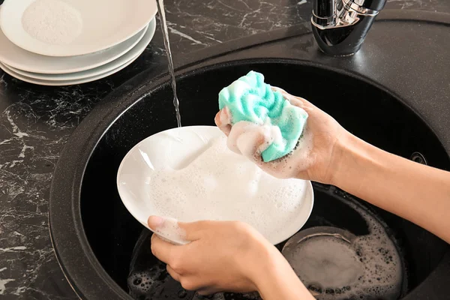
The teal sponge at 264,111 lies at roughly 796 mm from the camera.
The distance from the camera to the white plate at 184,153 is 905 mm.
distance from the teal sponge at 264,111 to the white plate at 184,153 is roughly 146 mm
